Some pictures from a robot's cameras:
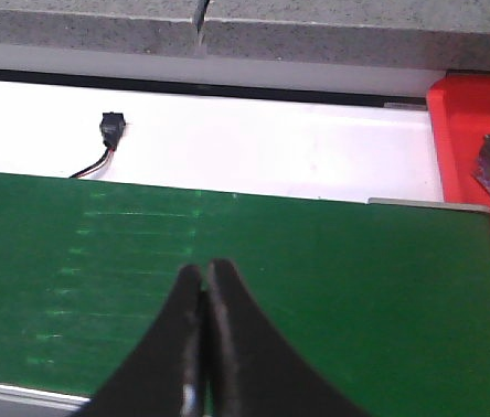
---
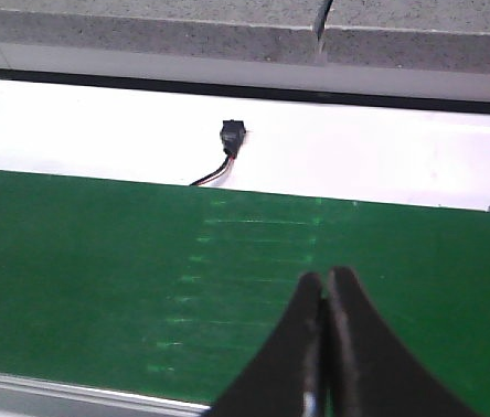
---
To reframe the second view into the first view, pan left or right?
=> right
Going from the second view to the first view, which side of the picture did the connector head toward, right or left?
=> left
